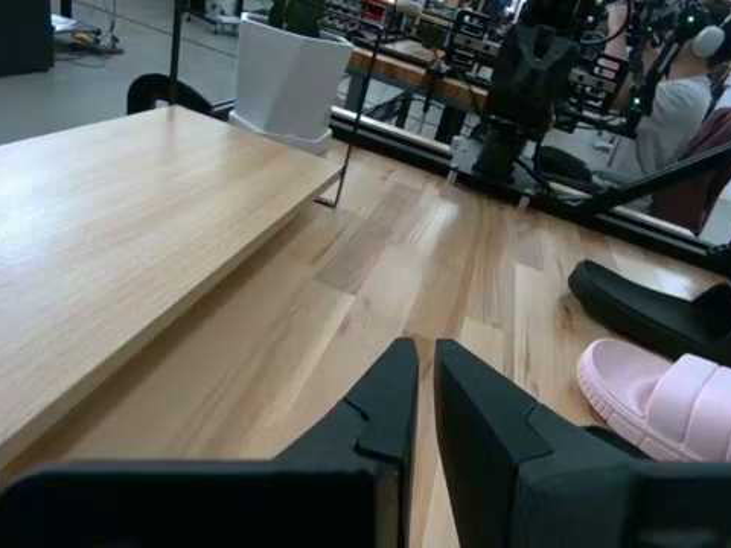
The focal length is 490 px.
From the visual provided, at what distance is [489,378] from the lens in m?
0.083

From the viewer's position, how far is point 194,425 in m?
0.264

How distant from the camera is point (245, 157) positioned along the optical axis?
18.30 inches

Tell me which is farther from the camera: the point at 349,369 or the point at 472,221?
the point at 472,221

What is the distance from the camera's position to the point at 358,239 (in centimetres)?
48.3

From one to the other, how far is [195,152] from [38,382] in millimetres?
281

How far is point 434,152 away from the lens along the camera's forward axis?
758mm

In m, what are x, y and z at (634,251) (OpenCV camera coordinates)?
(0.368, -0.030, 0.655)

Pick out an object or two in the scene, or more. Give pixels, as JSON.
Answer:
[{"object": "seated person", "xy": [683, 105]}]

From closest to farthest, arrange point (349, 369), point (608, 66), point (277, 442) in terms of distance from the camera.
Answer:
1. point (277, 442)
2. point (349, 369)
3. point (608, 66)

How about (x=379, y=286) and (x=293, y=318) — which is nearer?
(x=293, y=318)

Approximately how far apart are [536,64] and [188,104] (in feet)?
1.419

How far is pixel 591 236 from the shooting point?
0.666m

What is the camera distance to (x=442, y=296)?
431 mm

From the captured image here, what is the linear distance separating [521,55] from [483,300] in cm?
35.2

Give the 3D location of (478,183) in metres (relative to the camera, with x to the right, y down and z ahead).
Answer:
(0.162, -0.129, 0.696)

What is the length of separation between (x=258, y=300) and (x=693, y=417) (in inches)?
11.78

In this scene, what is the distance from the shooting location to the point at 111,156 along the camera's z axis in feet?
1.312
